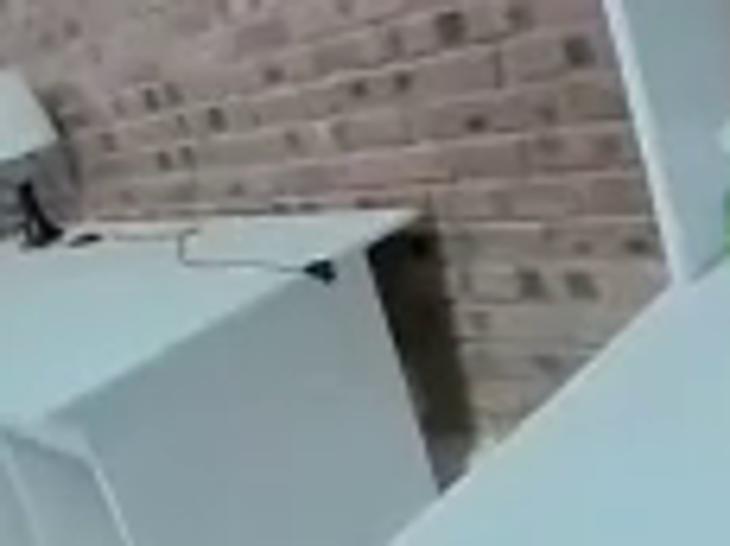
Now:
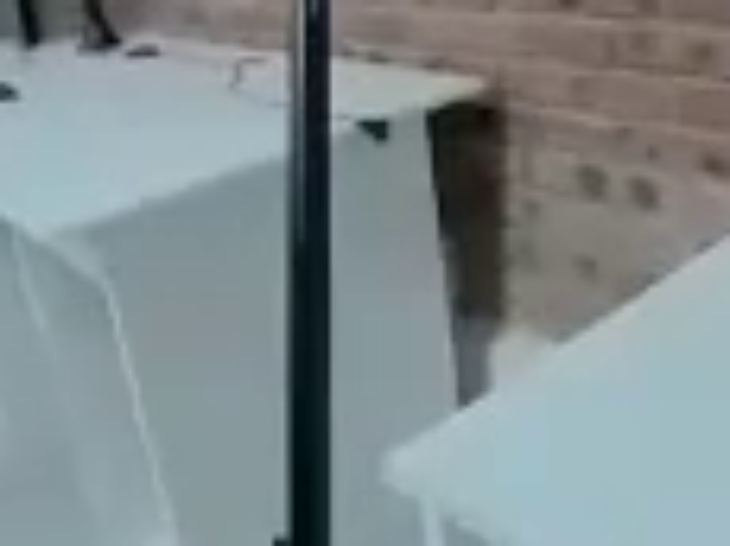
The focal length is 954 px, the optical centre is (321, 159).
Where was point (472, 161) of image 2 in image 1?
[417, 287]
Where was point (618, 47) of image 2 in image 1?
[530, 156]
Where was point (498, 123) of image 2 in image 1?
[434, 247]
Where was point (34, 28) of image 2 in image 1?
out of view
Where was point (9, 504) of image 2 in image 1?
out of view
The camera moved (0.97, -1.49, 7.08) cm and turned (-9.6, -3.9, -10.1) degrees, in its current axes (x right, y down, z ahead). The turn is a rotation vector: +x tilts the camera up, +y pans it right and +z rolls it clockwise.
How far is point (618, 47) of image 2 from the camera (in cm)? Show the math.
Same point in image 1: (530, 156)
Lens distortion: too large to triangulate
Estimated depth ≈ 107.8 cm
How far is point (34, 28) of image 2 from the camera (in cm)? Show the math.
Same point in image 1: out of view, so can't triangulate
Estimated depth ≈ 244.8 cm
